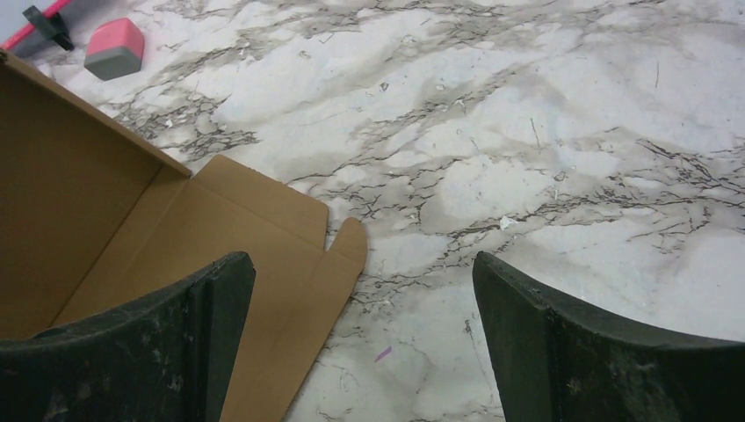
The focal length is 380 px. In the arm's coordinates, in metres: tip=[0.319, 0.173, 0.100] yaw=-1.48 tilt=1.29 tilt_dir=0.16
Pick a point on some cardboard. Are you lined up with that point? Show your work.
Cardboard: pixel (107, 213)
Spot straight below the gripper: (402, 300)
Gap right in the image ≈ -0.206 m
Gap up in the image ≈ 0.067 m
Image right, in the arm's axes = (cos(yaw), sin(yaw)) = (cos(-1.48), sin(-1.48)) = (0.091, -0.996)
Image up, in the arm's axes = (-sin(yaw), cos(yaw)) = (0.996, 0.091)
Move = gap right * image right + gap up * image up = -0.206 * (0.091, -0.996) + 0.067 * (0.996, 0.091) = (0.048, 0.211) m
Goal = tip + move = (0.319, 0.173) + (0.048, 0.211) = (0.367, 0.384) m
Distance to move = sqrt(0.048^2 + 0.211^2) = 0.216 m
Lined up (within 0.02 m)? 0.216 >= 0.02, so no
